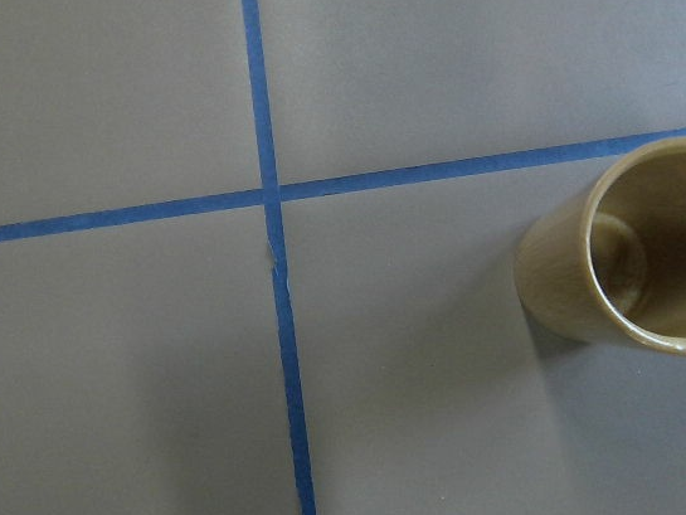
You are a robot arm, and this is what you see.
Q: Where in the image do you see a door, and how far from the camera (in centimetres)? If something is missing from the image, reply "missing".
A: missing
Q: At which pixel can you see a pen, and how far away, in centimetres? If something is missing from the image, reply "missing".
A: missing
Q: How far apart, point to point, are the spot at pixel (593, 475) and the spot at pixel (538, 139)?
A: approx. 20.1 centimetres
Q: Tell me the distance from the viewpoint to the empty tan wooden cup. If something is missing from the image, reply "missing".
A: approx. 32.8 centimetres
